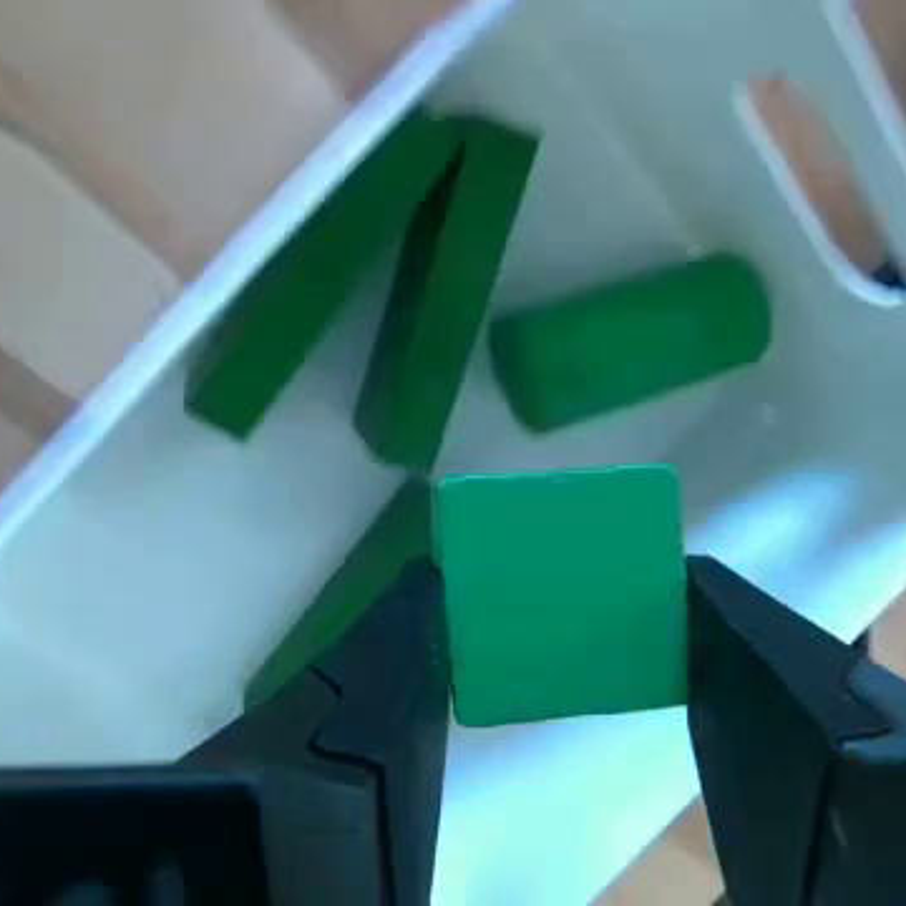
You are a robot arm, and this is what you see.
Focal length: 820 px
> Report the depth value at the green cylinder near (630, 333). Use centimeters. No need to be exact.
It's about 19 cm away.
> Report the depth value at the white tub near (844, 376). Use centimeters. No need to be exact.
It's about 20 cm away.
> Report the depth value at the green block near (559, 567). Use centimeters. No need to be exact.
It's about 10 cm away.
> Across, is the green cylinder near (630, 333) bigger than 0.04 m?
No.
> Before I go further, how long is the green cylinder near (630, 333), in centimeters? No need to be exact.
About 7 cm.
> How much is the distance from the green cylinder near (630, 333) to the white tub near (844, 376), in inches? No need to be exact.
It comes to 2 in.
